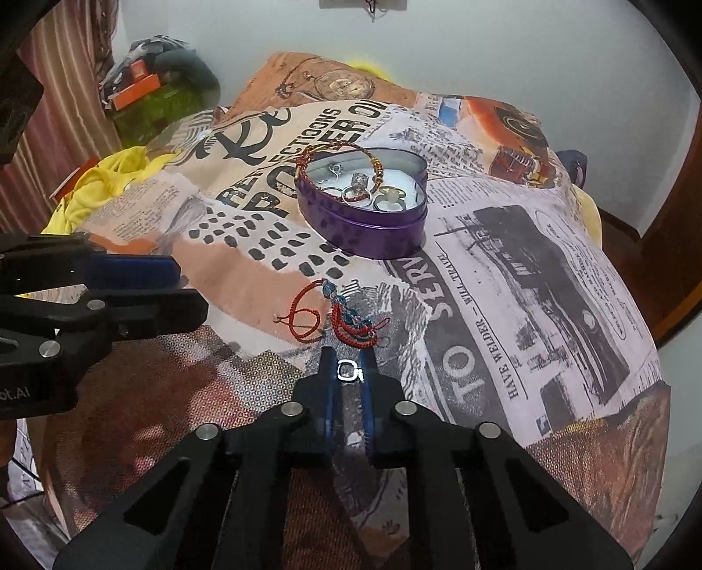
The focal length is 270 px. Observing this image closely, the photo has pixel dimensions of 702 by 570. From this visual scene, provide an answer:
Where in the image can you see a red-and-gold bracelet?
(334, 151)

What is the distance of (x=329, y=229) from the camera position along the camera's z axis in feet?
0.562

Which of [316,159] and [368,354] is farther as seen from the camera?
[316,159]

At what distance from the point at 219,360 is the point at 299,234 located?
4.07 inches

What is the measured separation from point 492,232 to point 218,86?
5.942 ft

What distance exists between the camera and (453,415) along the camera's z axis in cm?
9.9

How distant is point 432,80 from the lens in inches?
38.10

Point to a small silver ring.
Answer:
(348, 371)

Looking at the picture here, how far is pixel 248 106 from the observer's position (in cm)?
46.6

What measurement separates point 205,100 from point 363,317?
6.291 feet

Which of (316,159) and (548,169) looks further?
(548,169)

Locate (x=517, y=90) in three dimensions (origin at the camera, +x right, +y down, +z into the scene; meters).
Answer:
(0.857, -0.973, 0.829)

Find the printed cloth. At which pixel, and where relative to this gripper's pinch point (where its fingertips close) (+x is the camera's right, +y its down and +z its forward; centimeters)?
(527, 263), offset (12.4, -5.4, 2.2)

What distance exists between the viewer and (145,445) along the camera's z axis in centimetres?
8.3

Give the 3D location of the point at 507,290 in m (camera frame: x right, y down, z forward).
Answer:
(0.098, 0.000, 0.138)

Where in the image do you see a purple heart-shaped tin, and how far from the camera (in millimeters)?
(373, 237), 155 millimeters

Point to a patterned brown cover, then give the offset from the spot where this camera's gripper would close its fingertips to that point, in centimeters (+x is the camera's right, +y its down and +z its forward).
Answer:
[154,395], offset (-9.2, 1.4, -2.9)

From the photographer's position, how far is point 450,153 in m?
0.258

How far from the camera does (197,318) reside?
10.1 cm

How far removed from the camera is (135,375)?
102mm

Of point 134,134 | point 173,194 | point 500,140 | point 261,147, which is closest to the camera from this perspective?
point 173,194

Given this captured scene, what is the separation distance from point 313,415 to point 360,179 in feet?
0.521
